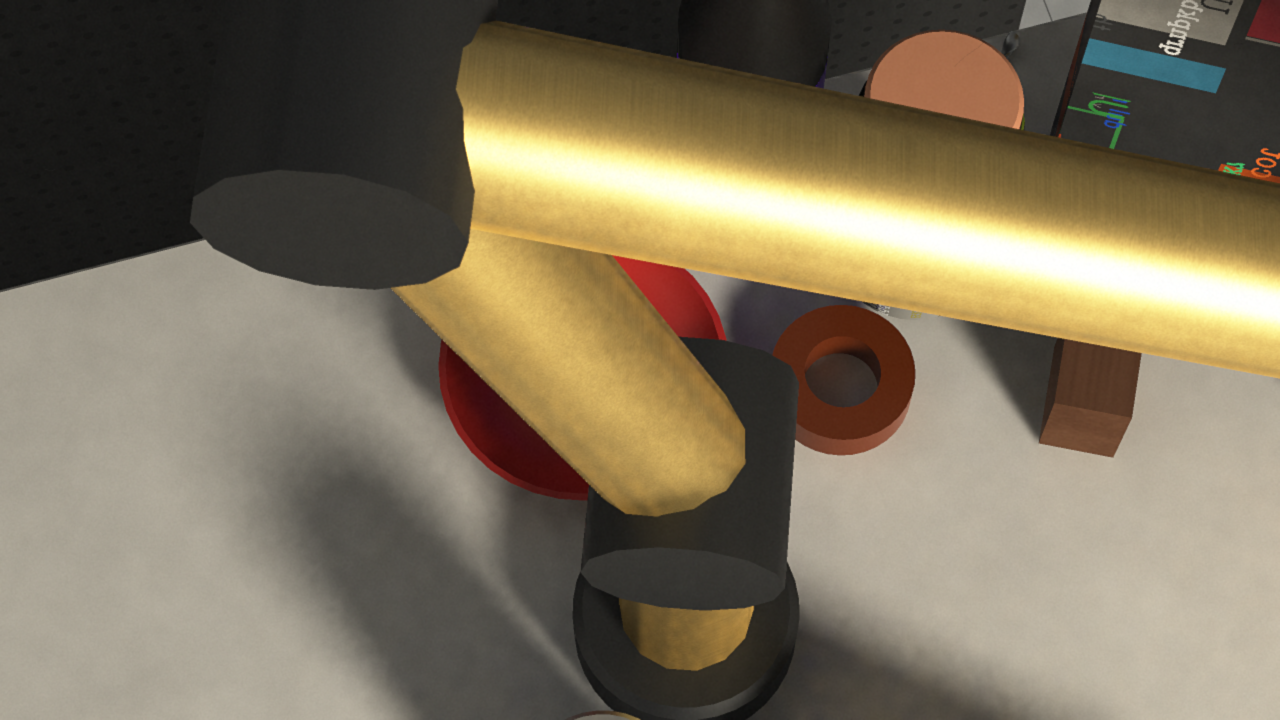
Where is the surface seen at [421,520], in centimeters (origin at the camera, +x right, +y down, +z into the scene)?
(-9.1, 6.7, 110.1)

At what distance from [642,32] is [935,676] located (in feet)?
2.333

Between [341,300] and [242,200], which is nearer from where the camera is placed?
[242,200]

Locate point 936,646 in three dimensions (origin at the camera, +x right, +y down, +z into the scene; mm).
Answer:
(121, 117, 1080)

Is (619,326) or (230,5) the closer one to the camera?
(230,5)

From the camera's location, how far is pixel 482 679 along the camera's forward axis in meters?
1.076

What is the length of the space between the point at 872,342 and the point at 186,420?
0.292 meters

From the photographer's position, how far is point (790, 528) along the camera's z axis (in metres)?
1.099

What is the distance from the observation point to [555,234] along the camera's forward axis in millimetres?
671

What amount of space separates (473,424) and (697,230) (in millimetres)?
441

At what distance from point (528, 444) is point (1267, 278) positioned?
1.501ft

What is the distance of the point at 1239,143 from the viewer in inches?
40.39

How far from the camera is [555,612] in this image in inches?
42.76

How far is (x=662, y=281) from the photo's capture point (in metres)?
1.124

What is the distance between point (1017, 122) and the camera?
1.006 metres

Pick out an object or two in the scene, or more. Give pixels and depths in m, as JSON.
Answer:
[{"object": "block", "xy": [1089, 397], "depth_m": 1.070}]

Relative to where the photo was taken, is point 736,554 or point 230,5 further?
point 736,554

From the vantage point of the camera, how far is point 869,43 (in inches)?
70.57
